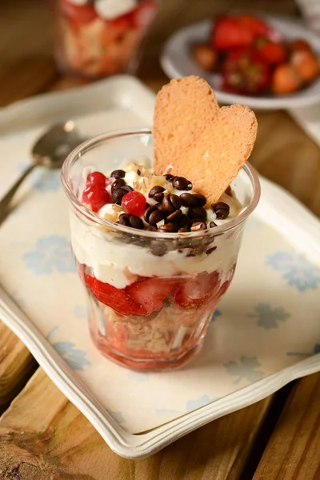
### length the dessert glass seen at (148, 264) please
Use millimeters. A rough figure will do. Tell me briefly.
Roughly 100 mm.

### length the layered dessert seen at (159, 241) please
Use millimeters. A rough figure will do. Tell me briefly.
Roughly 121 mm.

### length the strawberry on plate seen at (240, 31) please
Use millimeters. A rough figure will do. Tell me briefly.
Roughly 47 mm.

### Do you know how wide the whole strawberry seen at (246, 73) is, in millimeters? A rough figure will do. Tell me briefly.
Roughly 35 mm.

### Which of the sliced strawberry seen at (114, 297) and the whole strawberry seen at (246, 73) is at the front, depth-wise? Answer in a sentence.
The sliced strawberry is the nearer one.

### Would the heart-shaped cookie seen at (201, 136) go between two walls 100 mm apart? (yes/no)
Yes.

